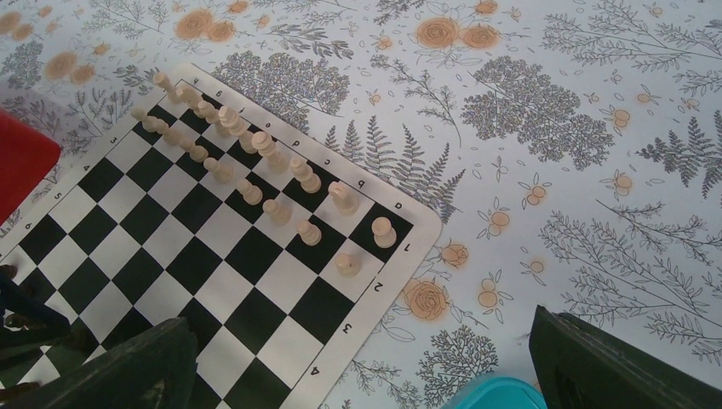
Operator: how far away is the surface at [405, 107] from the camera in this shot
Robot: about 329 mm
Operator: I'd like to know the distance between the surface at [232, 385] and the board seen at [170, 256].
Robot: about 122 mm
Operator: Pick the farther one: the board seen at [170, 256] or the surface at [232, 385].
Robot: the board seen at [170, 256]
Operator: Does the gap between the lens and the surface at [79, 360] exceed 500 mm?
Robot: no
